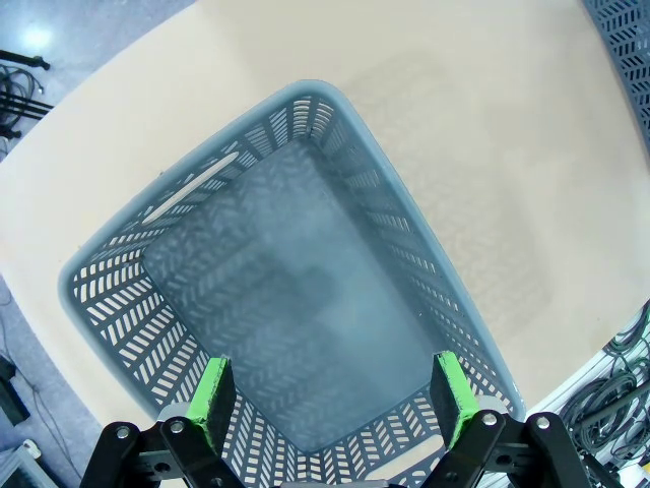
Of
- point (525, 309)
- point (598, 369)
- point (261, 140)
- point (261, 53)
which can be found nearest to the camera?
point (261, 140)

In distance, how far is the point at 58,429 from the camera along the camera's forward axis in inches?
49.94

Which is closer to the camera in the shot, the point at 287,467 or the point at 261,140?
the point at 261,140

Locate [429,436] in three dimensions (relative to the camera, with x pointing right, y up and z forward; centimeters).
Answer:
(9.6, -17.3, 29.5)

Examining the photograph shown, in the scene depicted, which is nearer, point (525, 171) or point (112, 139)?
point (112, 139)

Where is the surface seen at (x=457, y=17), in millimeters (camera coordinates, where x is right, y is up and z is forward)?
(138, 236, 309)

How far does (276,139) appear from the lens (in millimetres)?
275

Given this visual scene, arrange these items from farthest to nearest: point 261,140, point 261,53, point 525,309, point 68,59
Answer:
point 68,59
point 525,309
point 261,53
point 261,140

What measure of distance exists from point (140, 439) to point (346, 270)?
0.266 m

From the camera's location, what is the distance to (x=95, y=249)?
0.650 ft

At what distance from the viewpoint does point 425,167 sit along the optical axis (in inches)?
13.06

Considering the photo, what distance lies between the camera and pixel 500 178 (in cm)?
33.9

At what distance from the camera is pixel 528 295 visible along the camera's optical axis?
0.363 metres

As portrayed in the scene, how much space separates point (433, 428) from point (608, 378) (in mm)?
559

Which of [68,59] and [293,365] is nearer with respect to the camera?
[293,365]

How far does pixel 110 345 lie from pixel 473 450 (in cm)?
23.1

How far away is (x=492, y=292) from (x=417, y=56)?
251 mm

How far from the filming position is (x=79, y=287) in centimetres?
21.6

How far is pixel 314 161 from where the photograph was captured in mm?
319

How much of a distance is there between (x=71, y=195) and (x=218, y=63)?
0.197 metres

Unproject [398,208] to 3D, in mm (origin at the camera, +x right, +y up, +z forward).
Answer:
(46, 23, 220)

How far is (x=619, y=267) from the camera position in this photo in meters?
0.372

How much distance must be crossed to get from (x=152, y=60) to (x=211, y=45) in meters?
0.060
